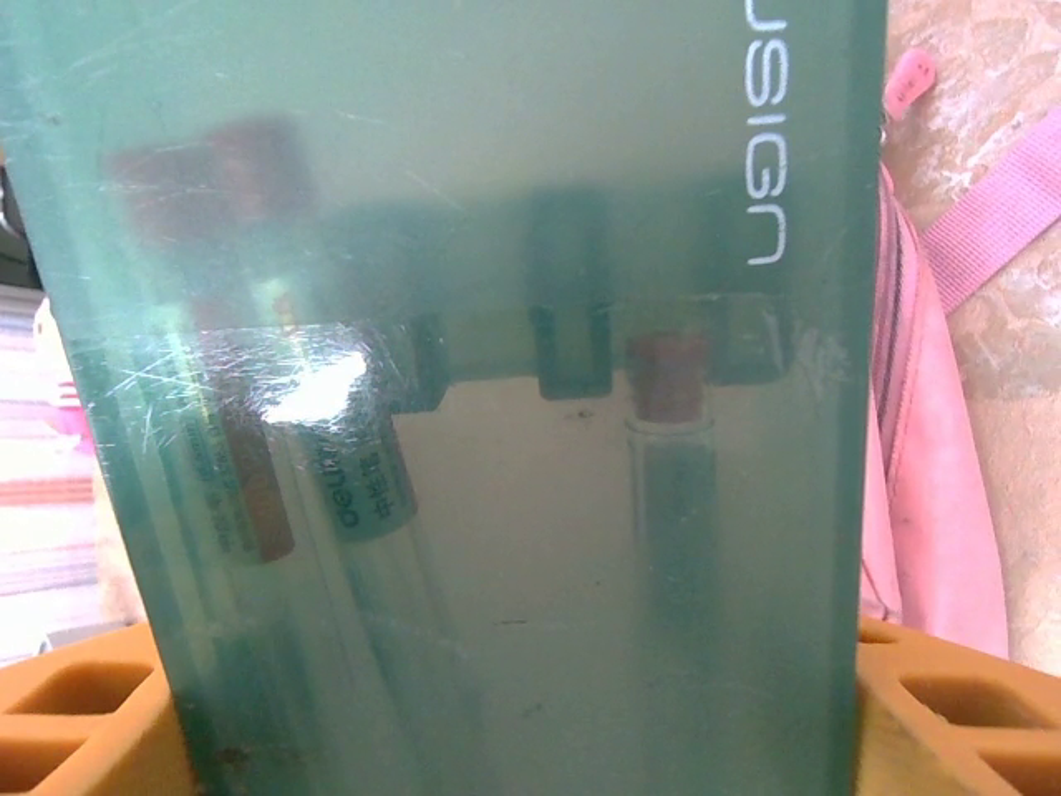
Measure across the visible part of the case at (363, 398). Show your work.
True span ≈ 6.7 cm
Endpoints: (83, 398), (866, 398)
Span in pixels = 866 - 83 = 783 px
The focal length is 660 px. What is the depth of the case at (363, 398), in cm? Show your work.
Depth = focal length * true span / span in pixels = 660 * 6.7 / 783 = 5.6 cm
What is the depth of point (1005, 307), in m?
0.204
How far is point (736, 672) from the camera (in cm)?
6.1
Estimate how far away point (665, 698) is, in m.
0.061
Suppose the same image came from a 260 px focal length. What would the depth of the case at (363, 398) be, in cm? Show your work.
Depth = focal length * true span / span in pixels = 260 * 6.7 / 783 = 2.2 cm
